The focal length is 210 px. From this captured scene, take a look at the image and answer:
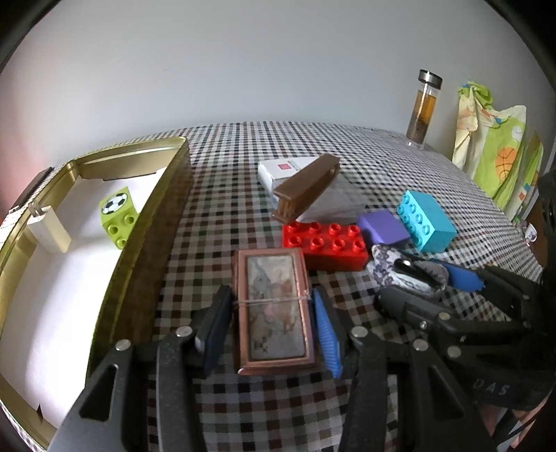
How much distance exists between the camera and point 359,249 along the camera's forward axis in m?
0.141

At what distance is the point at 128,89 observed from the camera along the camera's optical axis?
284 millimetres

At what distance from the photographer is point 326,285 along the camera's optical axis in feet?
0.470

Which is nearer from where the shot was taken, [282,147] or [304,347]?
[304,347]

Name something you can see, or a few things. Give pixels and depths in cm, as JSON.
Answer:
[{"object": "red building brick", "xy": [325, 245], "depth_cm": 14.4}, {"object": "gold tin", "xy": [153, 223], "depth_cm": 12.3}, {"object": "green brick", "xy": [118, 216], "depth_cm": 12.9}, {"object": "copper-framed flat case", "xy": [273, 306], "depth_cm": 10.6}]

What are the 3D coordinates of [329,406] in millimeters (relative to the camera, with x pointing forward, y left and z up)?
(87, -32, -93)

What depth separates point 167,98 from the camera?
1.079 feet

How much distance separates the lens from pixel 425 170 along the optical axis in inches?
12.47

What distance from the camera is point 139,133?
0.362m

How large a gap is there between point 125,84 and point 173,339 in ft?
1.608

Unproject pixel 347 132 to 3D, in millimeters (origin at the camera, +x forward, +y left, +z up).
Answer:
(400, -163, 228)

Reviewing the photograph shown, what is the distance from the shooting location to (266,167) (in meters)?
0.204

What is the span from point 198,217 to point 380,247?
0.505 feet

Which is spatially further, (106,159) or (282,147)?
(282,147)

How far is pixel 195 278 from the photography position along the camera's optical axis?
0.141 metres

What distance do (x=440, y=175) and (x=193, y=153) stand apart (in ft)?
1.521

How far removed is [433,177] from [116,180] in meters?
0.512

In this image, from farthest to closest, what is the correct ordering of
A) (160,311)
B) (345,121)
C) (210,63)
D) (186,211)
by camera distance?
(345,121), (210,63), (186,211), (160,311)
